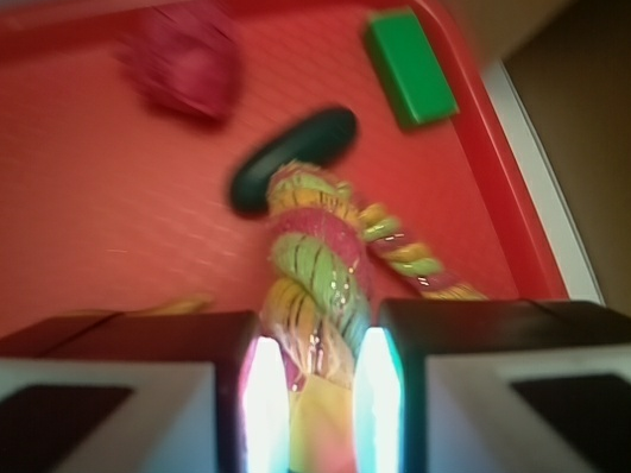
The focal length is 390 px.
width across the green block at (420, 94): 3.1 cm
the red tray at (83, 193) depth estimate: 16.5 cm
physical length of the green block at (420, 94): 6.4 cm
